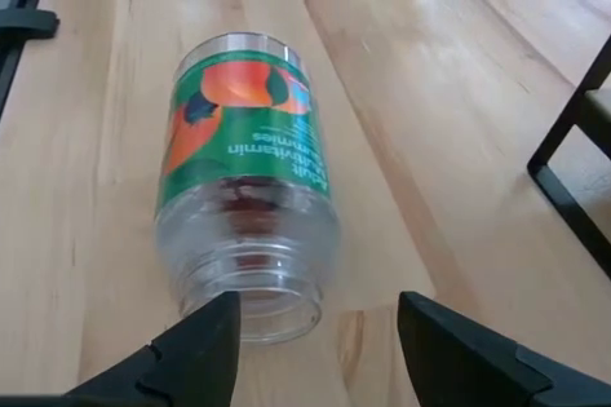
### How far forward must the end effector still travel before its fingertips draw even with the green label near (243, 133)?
4.1 cm

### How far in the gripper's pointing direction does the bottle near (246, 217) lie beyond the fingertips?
2.2 cm

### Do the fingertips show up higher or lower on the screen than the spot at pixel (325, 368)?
Higher

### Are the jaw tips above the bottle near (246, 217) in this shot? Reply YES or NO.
NO

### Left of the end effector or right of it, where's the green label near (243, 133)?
Left

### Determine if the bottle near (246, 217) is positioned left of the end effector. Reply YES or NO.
YES

